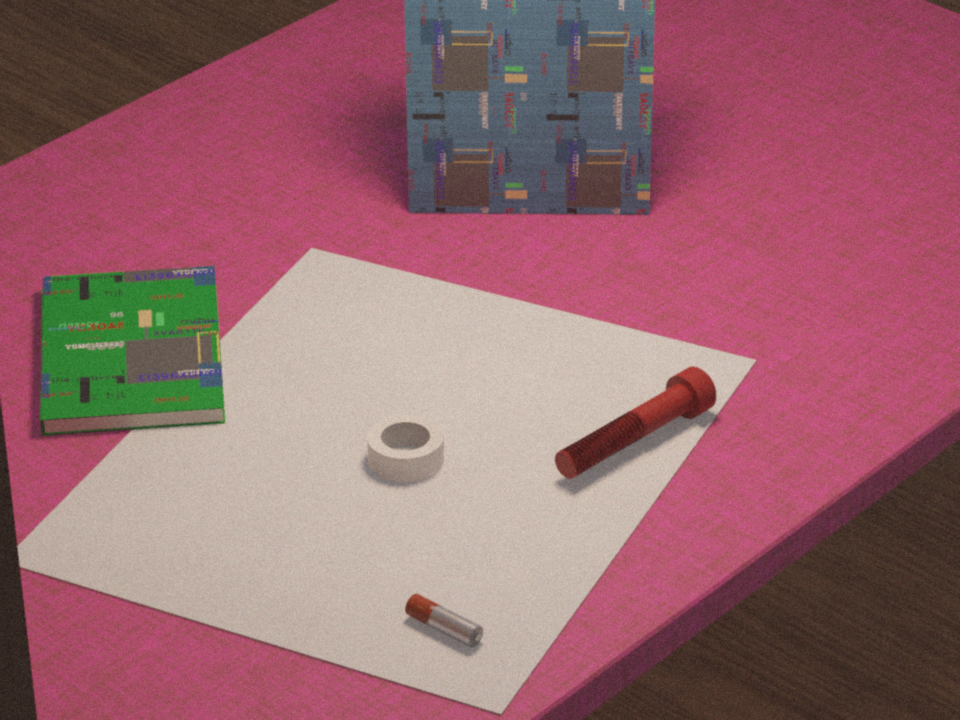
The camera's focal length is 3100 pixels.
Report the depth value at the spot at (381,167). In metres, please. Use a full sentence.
In this image, the depth of the spot at (381,167) is roughly 2.32 m.
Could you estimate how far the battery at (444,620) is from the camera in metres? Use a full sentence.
Relative to the camera, the battery at (444,620) sits at a depth of 1.85 m.
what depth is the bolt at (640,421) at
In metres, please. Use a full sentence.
In camera coordinates, the bolt at (640,421) has a depth of 2.00 m.
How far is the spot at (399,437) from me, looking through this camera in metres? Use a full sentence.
Along the camera's viewing axis, the spot at (399,437) is 2.01 m out.
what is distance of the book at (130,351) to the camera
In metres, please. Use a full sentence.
In this image, the depth of the book at (130,351) is roughly 2.09 m.
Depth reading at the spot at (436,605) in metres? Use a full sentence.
The camera sees the spot at (436,605) at a depth of 1.86 m.
